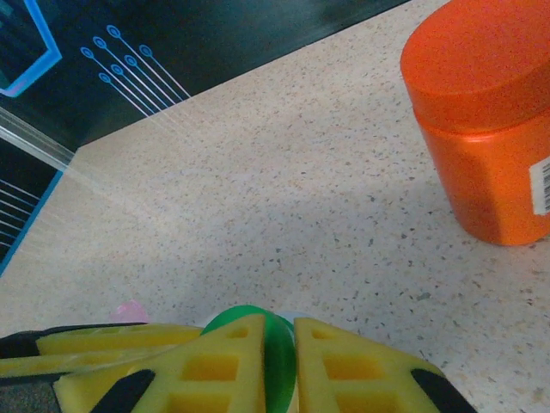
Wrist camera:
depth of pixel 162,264 about 33.1 centimeters
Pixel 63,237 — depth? about 51.5 centimeters
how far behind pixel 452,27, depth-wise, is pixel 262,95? about 27.0 centimeters
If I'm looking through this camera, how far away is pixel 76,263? about 44.3 centimeters
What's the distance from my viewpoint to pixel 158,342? about 12.1 centimeters
